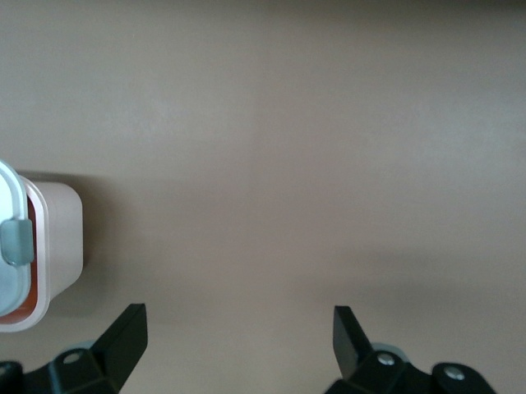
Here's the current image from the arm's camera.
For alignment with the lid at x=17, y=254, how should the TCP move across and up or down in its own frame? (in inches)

left by 12.0in, down by 1.6in

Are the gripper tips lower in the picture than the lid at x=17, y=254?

yes

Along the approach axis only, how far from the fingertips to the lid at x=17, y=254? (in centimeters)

approximately 24.0cm

